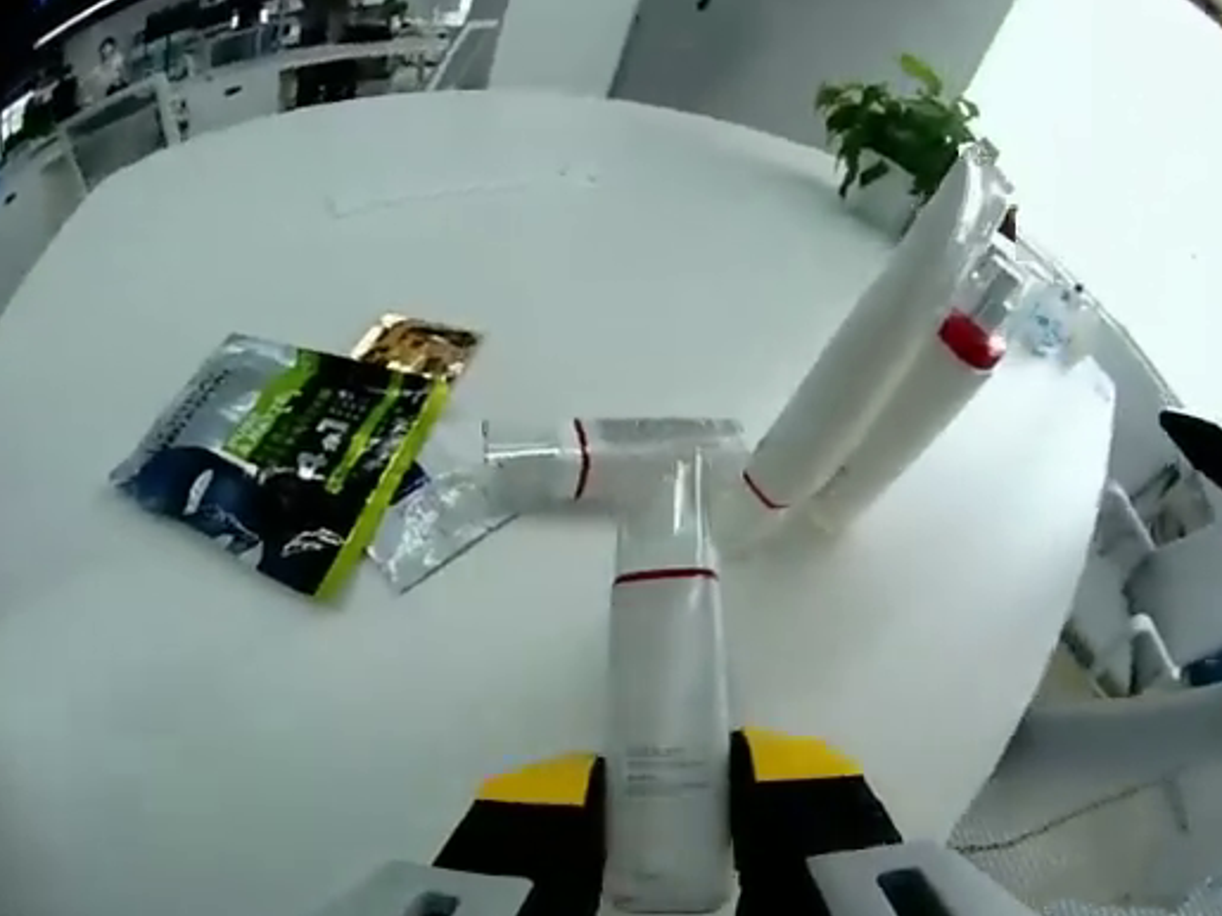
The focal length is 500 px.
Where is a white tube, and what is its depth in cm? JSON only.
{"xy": [959, 359], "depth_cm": 16.1}
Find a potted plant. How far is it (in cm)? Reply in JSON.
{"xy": [898, 141], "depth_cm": 59.0}
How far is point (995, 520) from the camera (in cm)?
32.0
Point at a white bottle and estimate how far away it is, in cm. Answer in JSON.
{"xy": [670, 710], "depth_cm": 10.2}
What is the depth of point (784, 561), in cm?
23.6
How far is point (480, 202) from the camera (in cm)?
36.6
